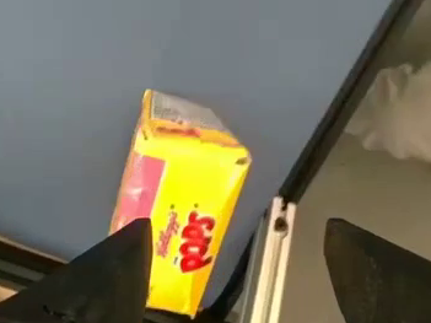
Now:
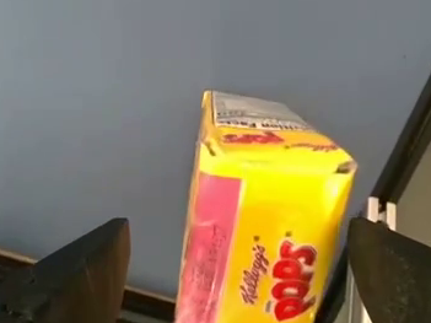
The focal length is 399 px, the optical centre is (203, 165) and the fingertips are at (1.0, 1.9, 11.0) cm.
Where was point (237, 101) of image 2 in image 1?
[172, 101]
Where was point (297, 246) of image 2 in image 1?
[202, 215]
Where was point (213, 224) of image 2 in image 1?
[140, 191]
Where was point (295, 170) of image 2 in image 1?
[206, 158]
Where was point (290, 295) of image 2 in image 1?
[193, 253]
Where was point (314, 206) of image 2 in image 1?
[218, 187]
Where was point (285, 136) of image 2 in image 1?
[203, 133]
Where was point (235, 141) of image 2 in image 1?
[164, 132]
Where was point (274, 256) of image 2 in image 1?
[184, 221]
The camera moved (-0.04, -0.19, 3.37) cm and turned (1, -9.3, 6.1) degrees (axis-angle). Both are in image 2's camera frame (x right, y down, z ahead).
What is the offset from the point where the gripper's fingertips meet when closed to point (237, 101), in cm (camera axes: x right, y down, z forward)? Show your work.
Match in image 1: (172, 101)
Lens distortion: small
With the camera's turn undone = (172, 101) rotated by (-1, 9.3, -6.1) degrees = (231, 108)
Parallax in y = 108 - 101 = 7 px, too small to triangulate
Depth by eye ~ 18.6 cm
Right of the camera = (x - centre x) * depth / focal length = (237 - 203) * 18.6 / 399 = 1.6 cm
Down from the camera = (y - centre y) * depth / focal length = (101 - 165) * 18.6 / 399 = -3.0 cm
From the fingertips = (right, down, depth) - fingertips = (1.6, -3.0, 18.6) - (1.0, 1.9, 11.0) = (0.6, -4.9, 7.6) cm
If I closed now, would that point be between the fingertips? no
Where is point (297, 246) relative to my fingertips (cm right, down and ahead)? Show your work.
Match in image 1: (202, 215)
Lens distortion: small
With the camera's turn undone = (202, 215) rotated by (-1, 9.3, -6.1) degrees = (273, 219)
Parallax in y = 219 - 246 = -27 px
Pixels from centre = 219 - 165 = 54 px
Depth = (focal length * move down - pixels from centre * move ahead) / parallax = (399 * (-0.19) - 54 * 3.37) / (-27) = (-75.81 - 181.98) / (-27) = -257.79 / (-27) = 9.5 cm
Right of the camera = (x - centre x) * depth / focal length = (297 - 203) * 9.5 / 399 = 2.2 cm
Down from the camera = (y - centre y) * depth / focal length = (246 - 165) * 9.5 / 399 = 1.9 cm
From the fingertips = (right, down, depth) - fingertips = (2.2, 1.9, 9.5) - (1.0, 1.9, 11.0) = (1.2, 0.0, -1.5) cm
If I closed now, would that point be between the fingertips? yes
